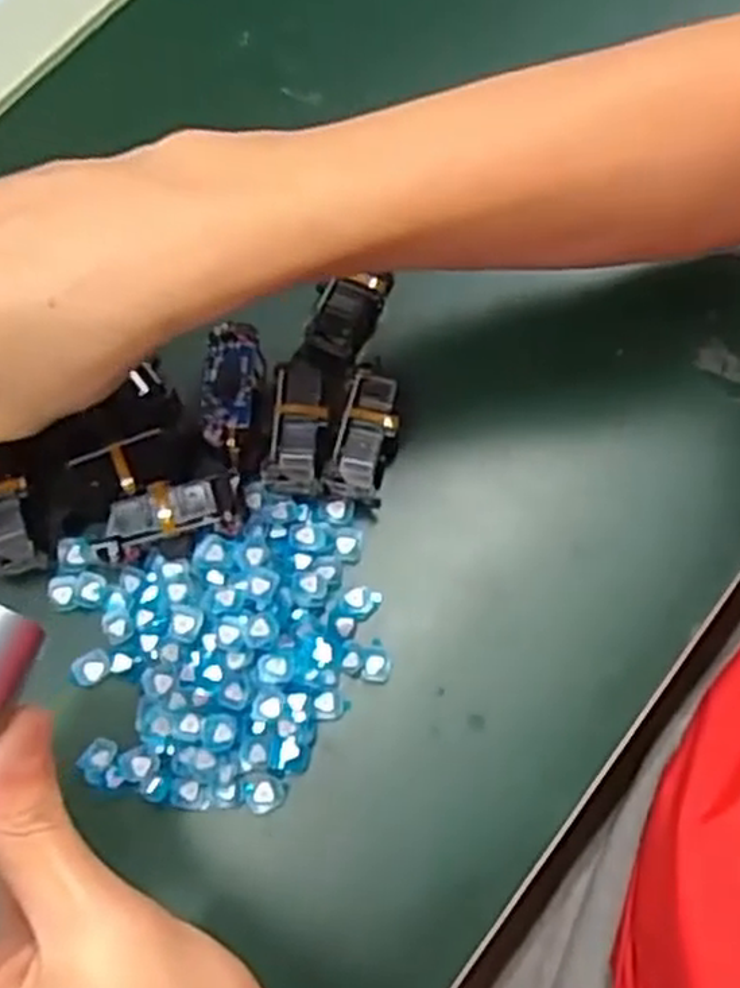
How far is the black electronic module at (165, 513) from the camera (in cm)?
34.2
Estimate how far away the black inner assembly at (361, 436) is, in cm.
35.6
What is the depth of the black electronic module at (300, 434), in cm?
35.4
